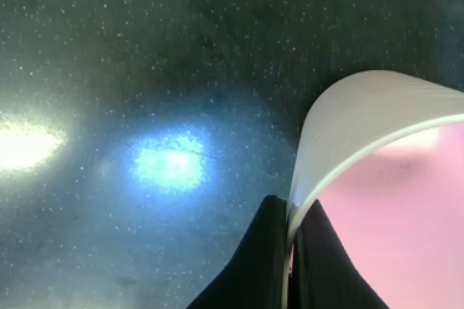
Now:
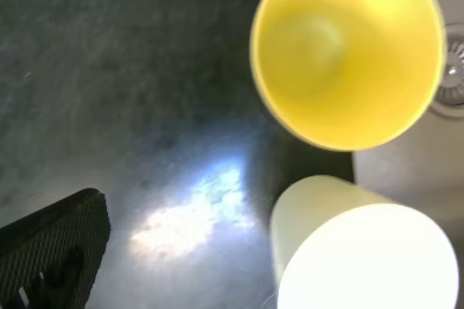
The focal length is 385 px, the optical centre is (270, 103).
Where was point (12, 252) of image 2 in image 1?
on the gripper
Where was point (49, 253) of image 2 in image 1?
on the gripper
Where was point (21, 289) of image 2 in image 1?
on the gripper
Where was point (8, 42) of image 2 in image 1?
out of view
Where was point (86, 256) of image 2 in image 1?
on the gripper
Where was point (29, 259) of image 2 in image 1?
on the gripper
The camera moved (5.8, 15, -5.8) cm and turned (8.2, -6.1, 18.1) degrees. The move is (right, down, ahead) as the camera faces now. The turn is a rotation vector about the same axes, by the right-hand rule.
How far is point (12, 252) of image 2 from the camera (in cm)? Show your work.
In image 1: it moves with the camera, so can't triangulate
Depth by eye ≈ 6.7 cm
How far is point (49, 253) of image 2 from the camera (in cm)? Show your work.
In image 1: it moves with the camera, so can't triangulate
Depth by eye ≈ 7.4 cm
